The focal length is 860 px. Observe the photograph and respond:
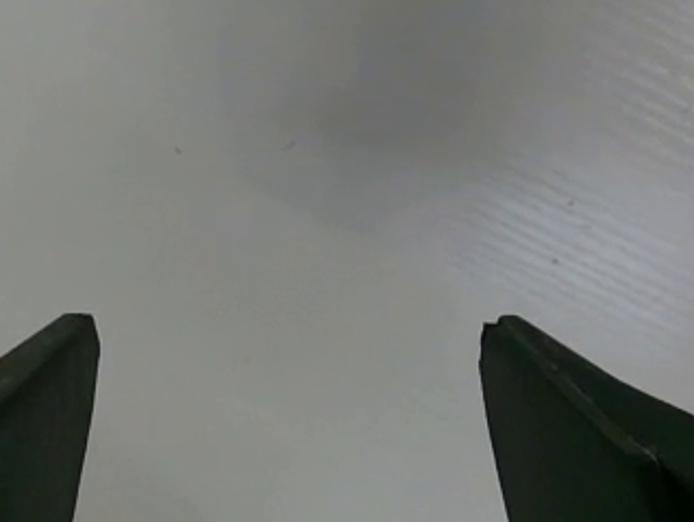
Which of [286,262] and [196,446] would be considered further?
[196,446]

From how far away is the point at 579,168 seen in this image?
25.3cm

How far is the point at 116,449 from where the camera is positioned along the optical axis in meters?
0.37

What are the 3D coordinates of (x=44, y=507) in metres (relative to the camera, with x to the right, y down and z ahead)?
(-0.042, 0.034, 0.117)

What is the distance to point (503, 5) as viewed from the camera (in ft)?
0.78

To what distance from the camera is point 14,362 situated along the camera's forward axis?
0.12 meters

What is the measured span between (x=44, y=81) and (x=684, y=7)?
0.20 meters

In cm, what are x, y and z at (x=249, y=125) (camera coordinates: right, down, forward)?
(-3.2, -4.4, 27.6)

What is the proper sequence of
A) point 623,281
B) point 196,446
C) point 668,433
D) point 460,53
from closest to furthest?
point 668,433, point 460,53, point 623,281, point 196,446

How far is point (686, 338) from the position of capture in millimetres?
270

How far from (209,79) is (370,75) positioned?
0.05m

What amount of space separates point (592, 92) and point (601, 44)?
1.4cm

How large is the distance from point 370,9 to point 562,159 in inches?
2.81

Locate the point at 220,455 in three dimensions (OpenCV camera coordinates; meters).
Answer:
(-0.052, 0.079, 0.352)

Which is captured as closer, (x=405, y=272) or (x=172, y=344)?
(x=405, y=272)

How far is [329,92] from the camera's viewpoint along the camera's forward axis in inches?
10.34

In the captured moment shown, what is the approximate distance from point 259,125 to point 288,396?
108mm

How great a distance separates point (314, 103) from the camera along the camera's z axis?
266 mm

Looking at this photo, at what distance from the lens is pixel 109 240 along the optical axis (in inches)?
12.37

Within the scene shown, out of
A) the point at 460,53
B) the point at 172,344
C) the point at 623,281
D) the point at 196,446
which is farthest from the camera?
the point at 196,446

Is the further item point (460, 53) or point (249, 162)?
point (249, 162)

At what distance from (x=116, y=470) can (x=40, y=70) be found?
179mm

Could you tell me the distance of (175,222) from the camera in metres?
0.30
